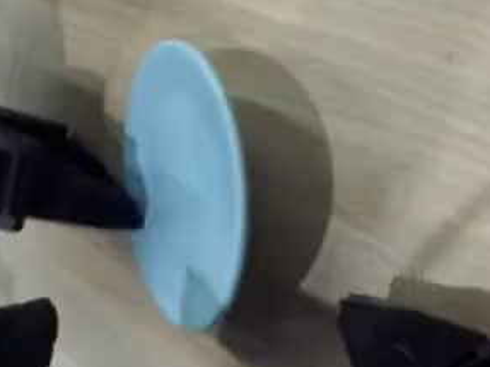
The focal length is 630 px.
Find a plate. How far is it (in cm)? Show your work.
Position in the image: (186, 176)
Endpoints: (175, 42), (198, 330)
Apparent size = √((198 - 175)² + (330 - 42)²) = 289 px
True size ≈ 11.1 cm
Depth = focal length × true size / apparent size = 630 × 11.1 / 289 = 24.2 cm
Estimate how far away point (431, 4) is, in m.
0.213
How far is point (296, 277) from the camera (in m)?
0.255
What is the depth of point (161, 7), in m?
0.282
